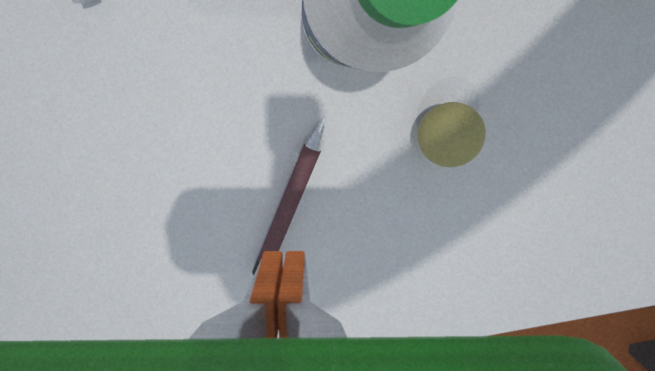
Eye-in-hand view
The direct distance between the ball located at (451, 134) and the marker located at (293, 192) works out to 4 inches.
The z-distance from the camera to the spot at (628, 216) is 11 inches.
The image puts the spot at (464, 231) at a depth of 11 inches.
The spot at (628, 216) and the spot at (185, 291) are 13 inches apart.
Looking at the marker located at (293, 192) and the ball located at (451, 134), what sits nearer the lens is the ball.
In camera coordinates, the spot at (597, 291) has a depth of 12 inches.
